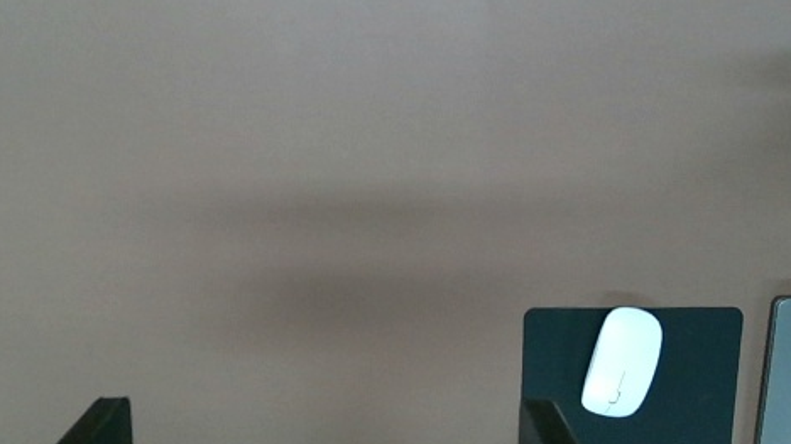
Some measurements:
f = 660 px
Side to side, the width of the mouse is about 6 cm.
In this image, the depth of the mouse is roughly 61 cm.
